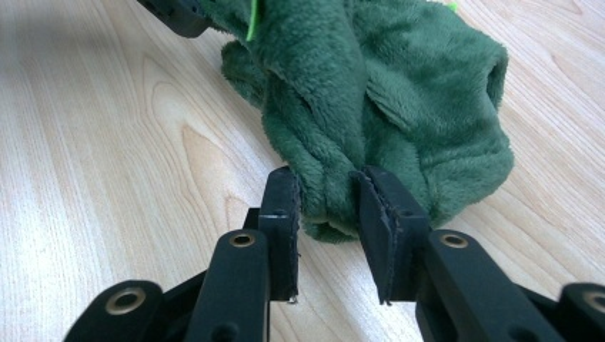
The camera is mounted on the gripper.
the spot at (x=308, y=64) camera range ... 9.5 centimeters
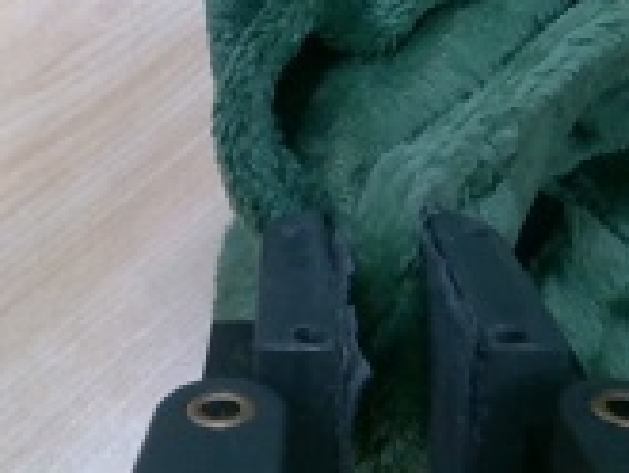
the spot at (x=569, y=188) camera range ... 18.9 centimeters
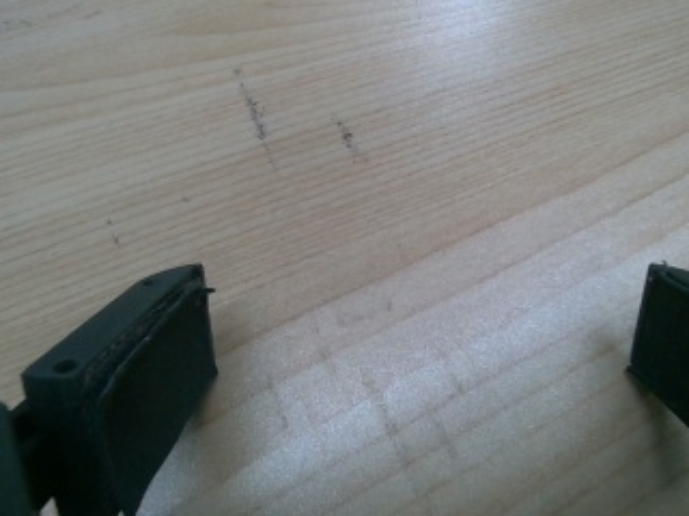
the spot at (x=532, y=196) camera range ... 11.5 centimeters
